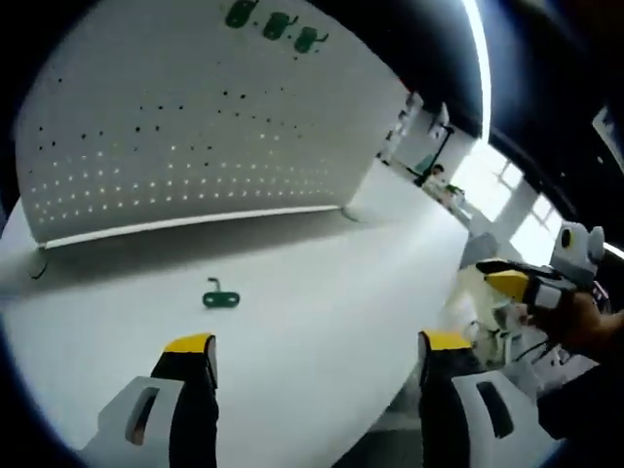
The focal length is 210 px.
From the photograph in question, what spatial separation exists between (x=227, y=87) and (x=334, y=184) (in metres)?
0.330

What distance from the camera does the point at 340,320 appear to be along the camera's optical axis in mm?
273

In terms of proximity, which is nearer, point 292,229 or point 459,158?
point 292,229

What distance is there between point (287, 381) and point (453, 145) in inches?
216.10

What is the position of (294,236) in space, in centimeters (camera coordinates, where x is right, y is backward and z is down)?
(-3.7, -38.0, -0.4)

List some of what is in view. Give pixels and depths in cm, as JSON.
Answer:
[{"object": "white perforated metal mounting plate", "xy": [195, 127], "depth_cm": 19.8}, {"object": "small green hook assembly", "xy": [220, 298], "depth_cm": 20.8}, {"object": "white desk", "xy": [322, 322], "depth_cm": 25.9}]

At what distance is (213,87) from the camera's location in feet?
0.571

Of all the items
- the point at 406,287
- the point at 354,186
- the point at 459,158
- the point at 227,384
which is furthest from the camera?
the point at 459,158

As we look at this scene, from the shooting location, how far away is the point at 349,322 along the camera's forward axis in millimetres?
276

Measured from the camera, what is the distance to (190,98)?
0.548 ft

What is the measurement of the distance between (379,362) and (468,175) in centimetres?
510.9

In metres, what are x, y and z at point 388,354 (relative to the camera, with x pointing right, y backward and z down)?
(0.106, -0.252, 0.166)

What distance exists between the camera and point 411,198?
1157 mm

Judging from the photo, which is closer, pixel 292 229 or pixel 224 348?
pixel 224 348

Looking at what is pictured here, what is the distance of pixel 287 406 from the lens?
15.6cm

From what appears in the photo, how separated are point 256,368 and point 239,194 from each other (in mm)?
260

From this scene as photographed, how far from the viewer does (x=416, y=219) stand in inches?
32.55

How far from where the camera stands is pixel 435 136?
1650 mm
